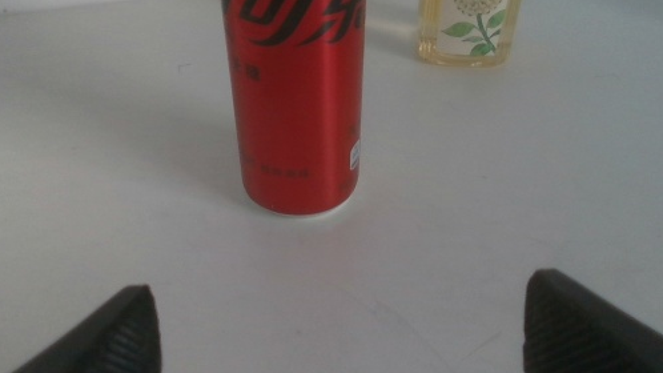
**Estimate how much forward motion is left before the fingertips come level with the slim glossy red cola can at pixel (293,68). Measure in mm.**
132 millimeters.

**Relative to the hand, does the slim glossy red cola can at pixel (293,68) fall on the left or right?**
Left.

